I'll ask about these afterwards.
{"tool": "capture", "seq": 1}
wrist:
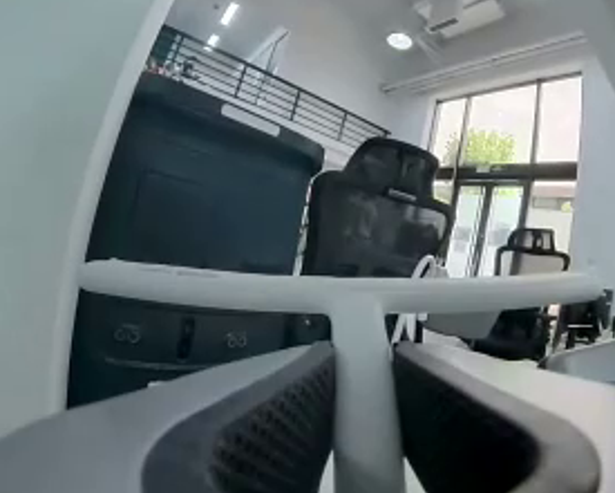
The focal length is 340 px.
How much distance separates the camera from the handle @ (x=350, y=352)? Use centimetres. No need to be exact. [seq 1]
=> The depth is 12 cm.
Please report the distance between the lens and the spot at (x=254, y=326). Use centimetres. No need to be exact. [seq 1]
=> 78 cm.
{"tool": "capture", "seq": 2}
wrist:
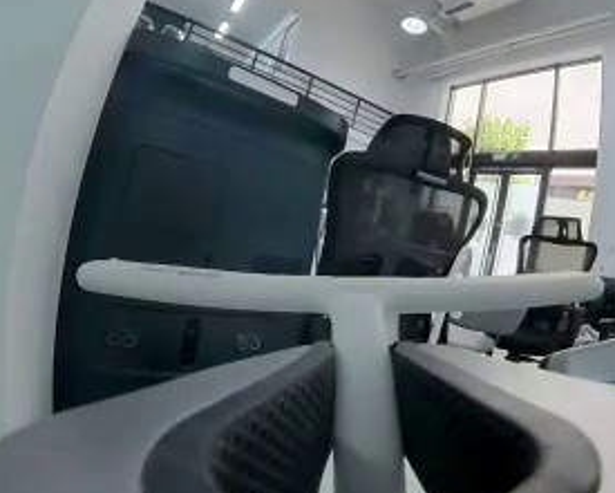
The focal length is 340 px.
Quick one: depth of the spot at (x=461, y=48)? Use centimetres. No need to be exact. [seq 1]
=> Estimated at 512 cm.
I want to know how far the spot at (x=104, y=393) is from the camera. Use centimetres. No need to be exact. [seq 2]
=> The camera is 53 cm from the spot at (x=104, y=393).
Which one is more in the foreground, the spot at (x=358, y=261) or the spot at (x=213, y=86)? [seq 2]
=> The spot at (x=213, y=86) is closest.
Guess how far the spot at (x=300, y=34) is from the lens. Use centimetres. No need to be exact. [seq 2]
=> I'd say 520 cm.
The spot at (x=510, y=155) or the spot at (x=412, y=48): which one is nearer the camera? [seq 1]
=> The closer one is the spot at (x=510, y=155).
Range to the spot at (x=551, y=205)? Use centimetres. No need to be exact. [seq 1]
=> Approximately 432 cm.
